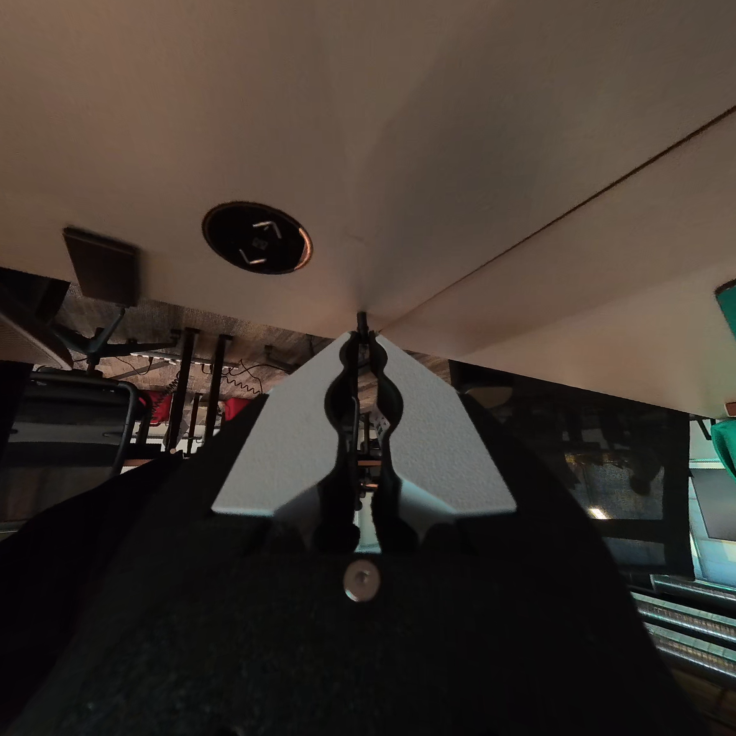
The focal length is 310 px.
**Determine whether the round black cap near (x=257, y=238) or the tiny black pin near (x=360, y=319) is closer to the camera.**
the round black cap

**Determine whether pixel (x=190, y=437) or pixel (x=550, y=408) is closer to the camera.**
pixel (x=550, y=408)

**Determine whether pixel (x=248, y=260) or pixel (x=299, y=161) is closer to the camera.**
pixel (x=299, y=161)

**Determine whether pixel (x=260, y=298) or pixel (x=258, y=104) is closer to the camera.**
pixel (x=258, y=104)

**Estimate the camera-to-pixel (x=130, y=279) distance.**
12 centimetres

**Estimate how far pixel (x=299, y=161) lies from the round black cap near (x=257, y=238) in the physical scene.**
3 centimetres

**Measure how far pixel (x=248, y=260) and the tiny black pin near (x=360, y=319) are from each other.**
6 centimetres

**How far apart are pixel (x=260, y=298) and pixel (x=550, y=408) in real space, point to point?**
71 centimetres

